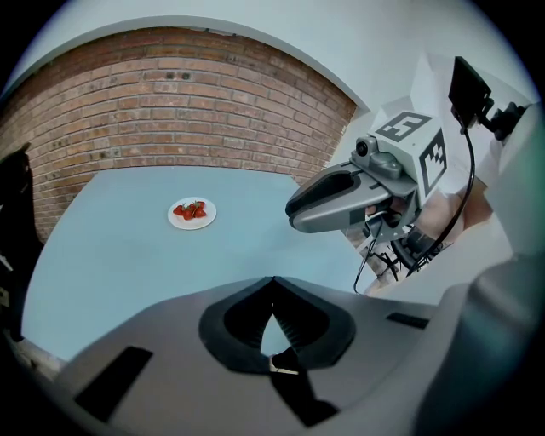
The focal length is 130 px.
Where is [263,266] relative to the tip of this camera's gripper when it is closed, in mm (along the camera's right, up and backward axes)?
(-31, -79, -213)

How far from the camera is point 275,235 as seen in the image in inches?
16.58

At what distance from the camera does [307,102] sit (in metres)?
0.577

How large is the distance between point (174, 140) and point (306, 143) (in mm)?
760

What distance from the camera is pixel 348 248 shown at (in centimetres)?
48.4

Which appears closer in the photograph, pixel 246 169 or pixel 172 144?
pixel 172 144

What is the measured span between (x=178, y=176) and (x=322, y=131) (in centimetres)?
89.2

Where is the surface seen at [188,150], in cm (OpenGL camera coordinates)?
(-41.6, 33.0, -53.0)

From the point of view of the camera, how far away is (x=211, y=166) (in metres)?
0.638

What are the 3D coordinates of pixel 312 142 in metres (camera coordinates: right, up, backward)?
(0.274, 0.503, -0.779)

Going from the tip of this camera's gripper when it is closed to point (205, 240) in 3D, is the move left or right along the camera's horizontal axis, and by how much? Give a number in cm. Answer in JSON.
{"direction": "left", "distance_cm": 18.7}

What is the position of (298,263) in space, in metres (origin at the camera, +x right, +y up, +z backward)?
(0.078, -0.141, -0.366)

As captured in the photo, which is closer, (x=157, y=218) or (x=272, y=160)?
(x=157, y=218)

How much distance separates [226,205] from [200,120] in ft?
1.437

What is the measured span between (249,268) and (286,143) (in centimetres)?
72.5

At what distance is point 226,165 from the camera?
0.670m

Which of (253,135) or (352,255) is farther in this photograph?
(253,135)

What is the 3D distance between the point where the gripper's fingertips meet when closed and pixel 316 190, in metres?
0.112

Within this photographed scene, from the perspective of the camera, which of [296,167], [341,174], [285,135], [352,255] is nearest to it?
[341,174]

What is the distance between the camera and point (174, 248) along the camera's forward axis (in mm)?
272

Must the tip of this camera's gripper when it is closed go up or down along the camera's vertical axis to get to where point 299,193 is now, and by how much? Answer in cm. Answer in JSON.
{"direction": "up", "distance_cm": 8.2}

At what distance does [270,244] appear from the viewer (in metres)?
0.385

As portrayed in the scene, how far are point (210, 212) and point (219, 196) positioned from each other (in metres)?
0.115

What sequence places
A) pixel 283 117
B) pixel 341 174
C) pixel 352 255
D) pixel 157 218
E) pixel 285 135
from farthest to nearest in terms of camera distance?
1. pixel 285 135
2. pixel 283 117
3. pixel 352 255
4. pixel 157 218
5. pixel 341 174

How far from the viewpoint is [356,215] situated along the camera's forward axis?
0.353ft

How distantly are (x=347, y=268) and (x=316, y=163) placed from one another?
0.788 metres

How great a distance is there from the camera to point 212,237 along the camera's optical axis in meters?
0.334
